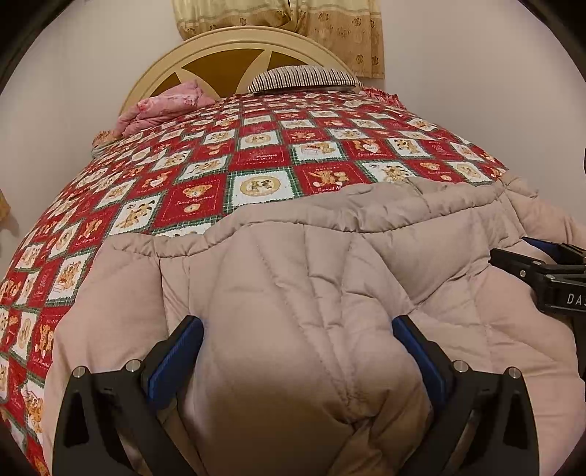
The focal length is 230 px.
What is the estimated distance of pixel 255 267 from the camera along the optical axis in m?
0.09

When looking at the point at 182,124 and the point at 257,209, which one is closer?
the point at 257,209

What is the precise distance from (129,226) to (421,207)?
1.014ft

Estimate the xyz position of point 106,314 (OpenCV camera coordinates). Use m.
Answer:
(-0.110, 0.037, 0.093)

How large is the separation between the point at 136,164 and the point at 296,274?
552 millimetres

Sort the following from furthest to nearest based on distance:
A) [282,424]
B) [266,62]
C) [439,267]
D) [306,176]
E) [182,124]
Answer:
[266,62]
[182,124]
[306,176]
[439,267]
[282,424]

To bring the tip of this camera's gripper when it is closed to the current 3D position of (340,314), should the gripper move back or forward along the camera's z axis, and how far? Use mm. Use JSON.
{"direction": "back", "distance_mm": 48}

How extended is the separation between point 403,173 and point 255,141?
0.895 ft

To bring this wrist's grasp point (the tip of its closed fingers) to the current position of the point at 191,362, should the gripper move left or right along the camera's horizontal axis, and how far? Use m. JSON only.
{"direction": "left", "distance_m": 0.043}

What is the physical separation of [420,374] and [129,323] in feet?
0.47

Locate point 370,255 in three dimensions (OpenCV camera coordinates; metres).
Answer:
(0.036, 0.002, 0.102)

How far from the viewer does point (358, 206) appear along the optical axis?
0.396ft

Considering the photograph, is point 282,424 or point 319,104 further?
point 319,104

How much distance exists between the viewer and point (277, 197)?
0.25 m

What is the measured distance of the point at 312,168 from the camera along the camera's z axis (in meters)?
0.30

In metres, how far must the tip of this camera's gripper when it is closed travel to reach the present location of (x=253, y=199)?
0.16

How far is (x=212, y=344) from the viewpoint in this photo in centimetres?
7.7

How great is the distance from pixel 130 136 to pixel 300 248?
1171mm

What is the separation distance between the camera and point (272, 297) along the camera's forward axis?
8.1 centimetres

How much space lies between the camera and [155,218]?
23.8 cm

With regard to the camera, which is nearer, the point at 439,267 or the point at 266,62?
the point at 439,267

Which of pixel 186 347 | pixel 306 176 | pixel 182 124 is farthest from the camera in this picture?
pixel 182 124

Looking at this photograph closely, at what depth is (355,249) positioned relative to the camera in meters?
0.10

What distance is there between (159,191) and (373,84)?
1739mm

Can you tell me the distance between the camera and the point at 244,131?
1.486 feet

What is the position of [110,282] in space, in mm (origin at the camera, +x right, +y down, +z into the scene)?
(-120, 20, 109)

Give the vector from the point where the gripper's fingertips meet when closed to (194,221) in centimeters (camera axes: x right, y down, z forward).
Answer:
(-10.9, -6.7, 9.6)
